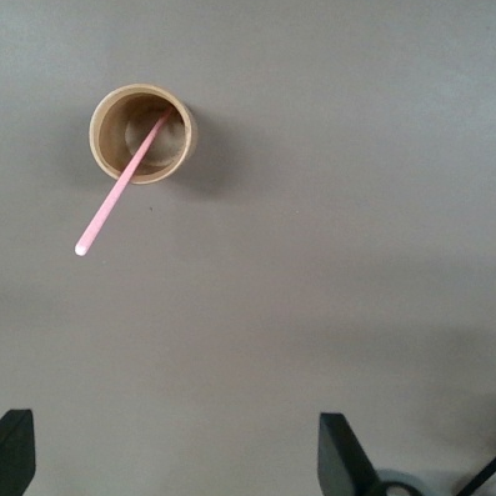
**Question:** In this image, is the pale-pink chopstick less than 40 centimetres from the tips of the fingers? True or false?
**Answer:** True

